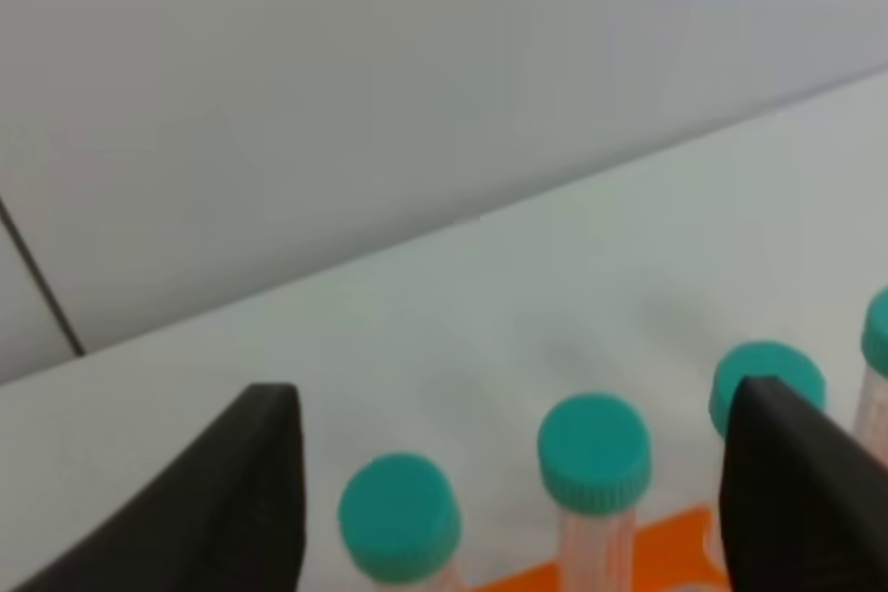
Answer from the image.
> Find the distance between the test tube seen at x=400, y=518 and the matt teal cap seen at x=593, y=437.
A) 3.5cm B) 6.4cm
A) 3.5cm
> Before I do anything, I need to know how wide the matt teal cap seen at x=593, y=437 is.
1.8cm
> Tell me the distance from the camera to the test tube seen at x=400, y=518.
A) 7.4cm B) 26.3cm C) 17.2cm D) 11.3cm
C) 17.2cm
